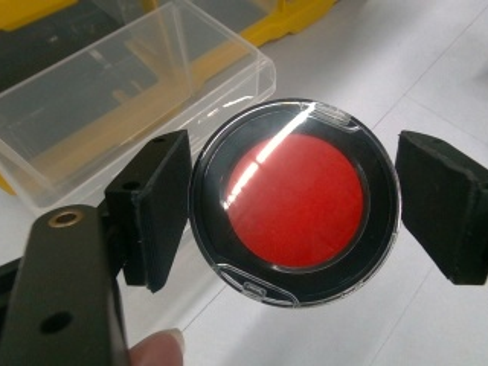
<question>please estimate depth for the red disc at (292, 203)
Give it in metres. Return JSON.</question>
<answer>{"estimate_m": 0.089}</answer>
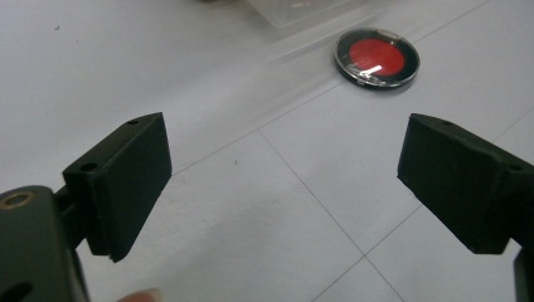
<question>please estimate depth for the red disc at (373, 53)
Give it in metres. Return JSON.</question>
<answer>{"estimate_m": 0.204}</answer>
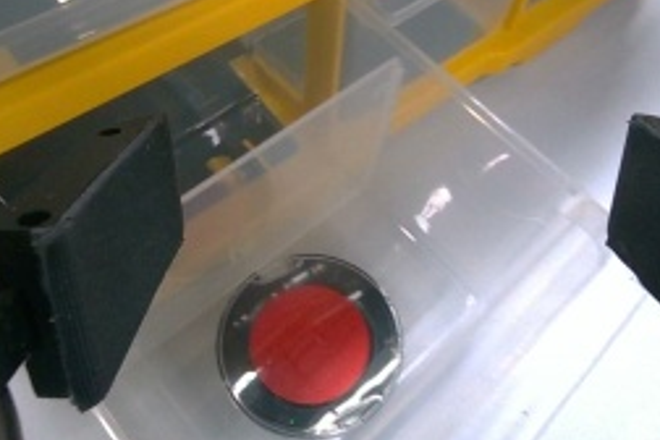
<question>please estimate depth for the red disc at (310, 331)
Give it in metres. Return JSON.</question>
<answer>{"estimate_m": 0.198}</answer>
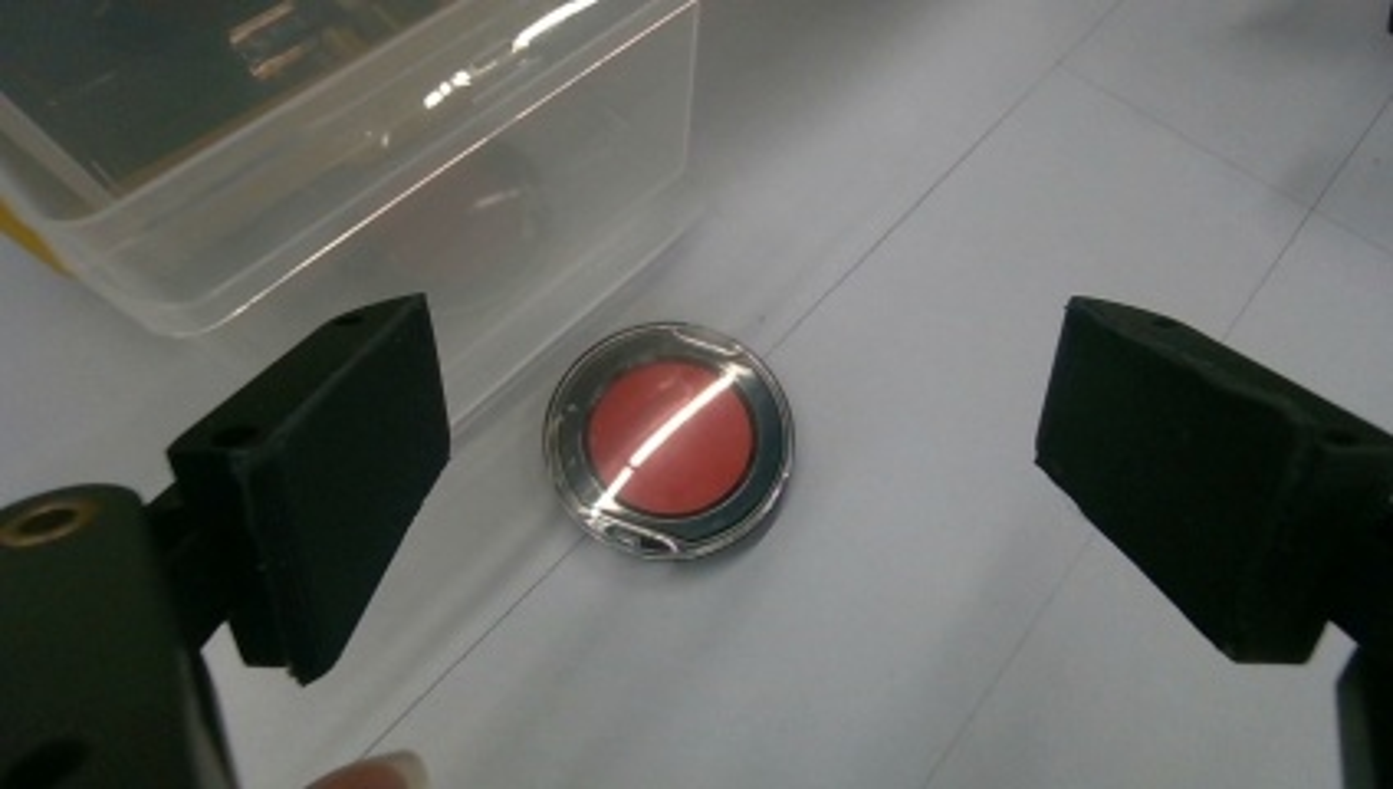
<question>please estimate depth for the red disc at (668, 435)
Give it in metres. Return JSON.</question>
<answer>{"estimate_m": 0.179}</answer>
